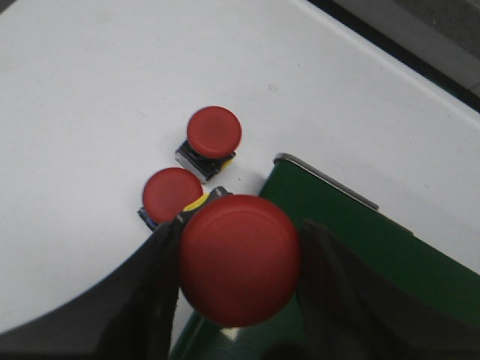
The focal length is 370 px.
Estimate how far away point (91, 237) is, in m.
0.28
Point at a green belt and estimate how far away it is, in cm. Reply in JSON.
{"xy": [376, 244], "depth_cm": 25.8}
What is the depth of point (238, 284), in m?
0.11
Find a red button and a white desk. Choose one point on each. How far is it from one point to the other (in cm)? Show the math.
Red button: pixel (238, 259), depth ≈ 11.1 cm
White desk: pixel (91, 98), depth ≈ 31.4 cm
Offset across the image ≈ 15.2 cm
Depth offset = 31.4 - 11.1 = 20.3 cm
Straight-line distance = √(offset across the image² + depth offset²) = √(15.2² + 20.3²) = 25.4 cm
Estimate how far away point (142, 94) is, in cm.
32.6
